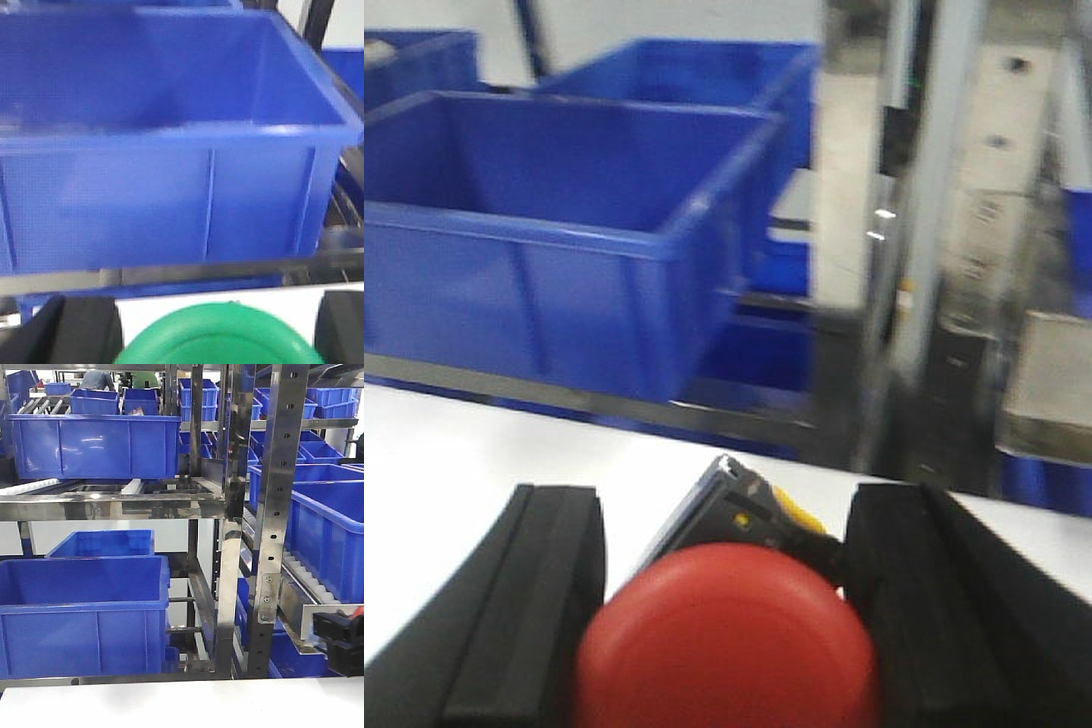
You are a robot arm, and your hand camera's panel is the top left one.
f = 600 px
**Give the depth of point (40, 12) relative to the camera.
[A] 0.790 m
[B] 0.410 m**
A

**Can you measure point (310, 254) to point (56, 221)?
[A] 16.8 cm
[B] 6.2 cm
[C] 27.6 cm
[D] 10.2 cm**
C

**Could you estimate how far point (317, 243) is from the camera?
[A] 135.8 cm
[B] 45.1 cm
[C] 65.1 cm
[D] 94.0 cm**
C

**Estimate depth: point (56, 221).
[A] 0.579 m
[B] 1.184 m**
A

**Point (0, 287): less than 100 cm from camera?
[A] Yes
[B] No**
A

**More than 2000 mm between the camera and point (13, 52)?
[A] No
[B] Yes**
A

